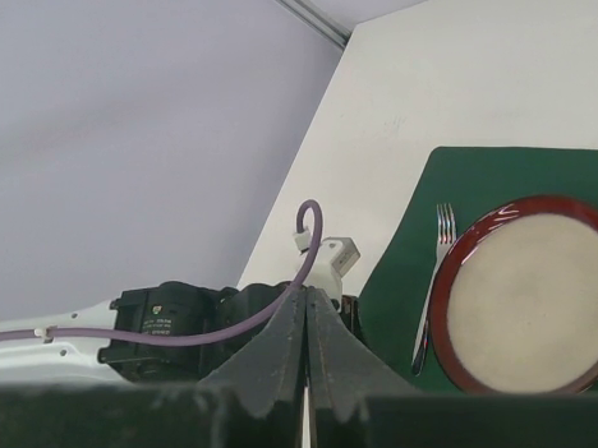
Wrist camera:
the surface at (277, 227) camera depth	36.2 in.
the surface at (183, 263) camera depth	38.8 in.
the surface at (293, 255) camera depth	32.8 in.
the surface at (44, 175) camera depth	33.5 in.
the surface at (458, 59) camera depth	27.2 in.
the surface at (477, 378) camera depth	17.8 in.
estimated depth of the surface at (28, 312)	34.3 in.
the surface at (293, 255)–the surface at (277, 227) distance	4.0 in.
